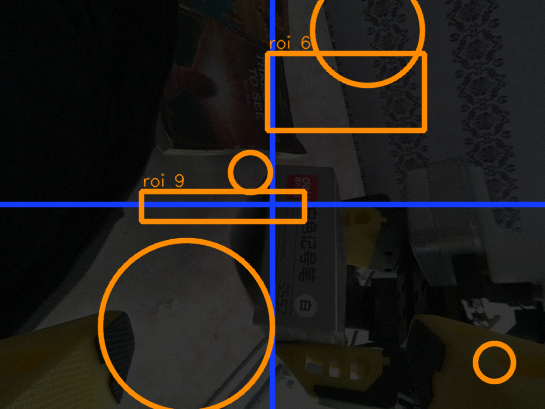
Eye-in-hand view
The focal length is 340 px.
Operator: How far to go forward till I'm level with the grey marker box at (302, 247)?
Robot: About 2.2 inches
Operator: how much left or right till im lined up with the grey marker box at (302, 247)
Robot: 0.6 inches right
